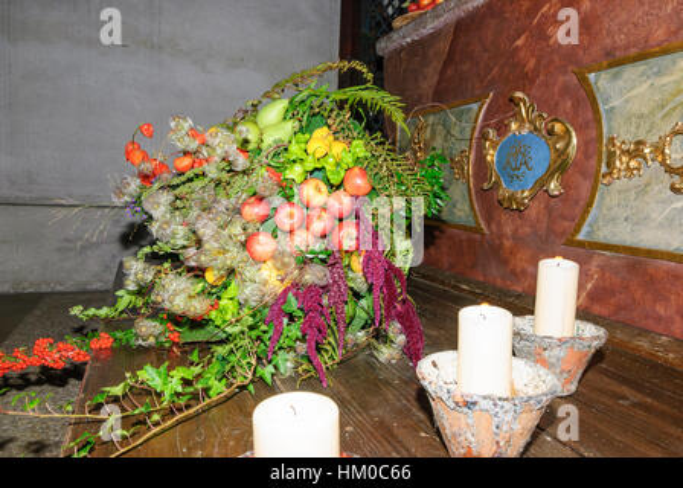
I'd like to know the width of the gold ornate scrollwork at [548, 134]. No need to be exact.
Approximately 0.26 meters
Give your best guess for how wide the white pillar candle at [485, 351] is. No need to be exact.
Approximately 0.06 meters
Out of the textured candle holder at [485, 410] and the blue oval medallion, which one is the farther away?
The blue oval medallion
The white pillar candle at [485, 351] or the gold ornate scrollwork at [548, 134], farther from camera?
The gold ornate scrollwork
